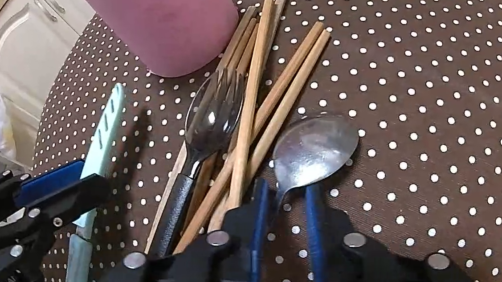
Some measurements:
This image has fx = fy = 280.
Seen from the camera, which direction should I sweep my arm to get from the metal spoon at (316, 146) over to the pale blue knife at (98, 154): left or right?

left

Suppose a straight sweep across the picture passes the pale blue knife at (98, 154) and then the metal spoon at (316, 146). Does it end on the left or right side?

right

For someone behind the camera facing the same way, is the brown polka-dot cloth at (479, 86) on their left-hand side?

no

